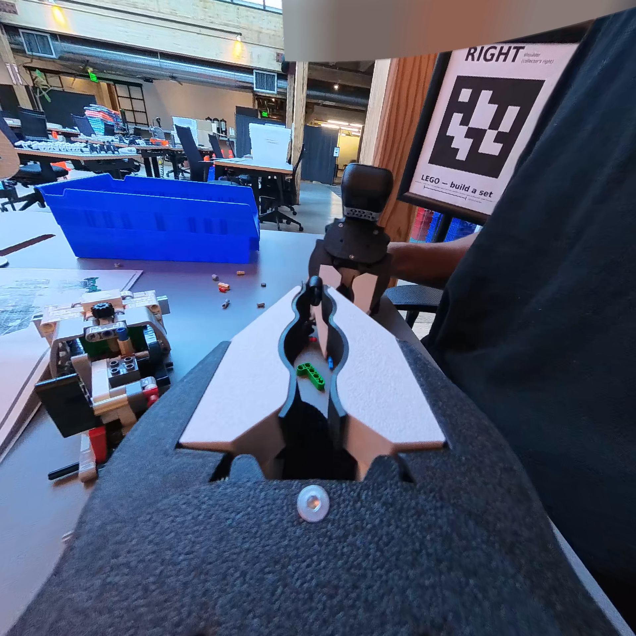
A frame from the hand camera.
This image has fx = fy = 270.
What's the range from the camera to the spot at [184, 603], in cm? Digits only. 3.9
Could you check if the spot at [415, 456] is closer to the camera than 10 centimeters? Yep.
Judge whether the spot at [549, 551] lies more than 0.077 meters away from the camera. Nope.
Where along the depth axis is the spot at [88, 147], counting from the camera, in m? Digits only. 2.702
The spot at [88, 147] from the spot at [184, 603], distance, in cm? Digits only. 393.8
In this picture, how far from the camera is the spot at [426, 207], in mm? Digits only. 644
